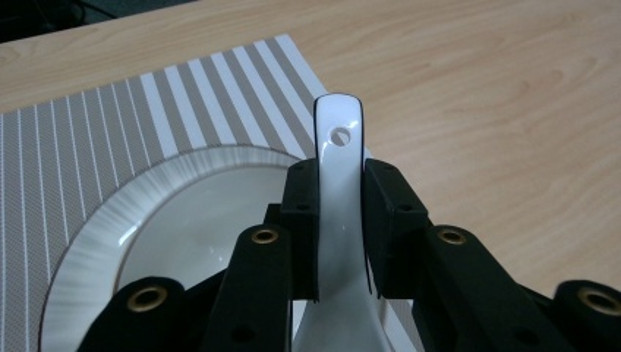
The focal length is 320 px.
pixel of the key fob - No key fob in this image.
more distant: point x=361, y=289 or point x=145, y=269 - Point x=145, y=269.
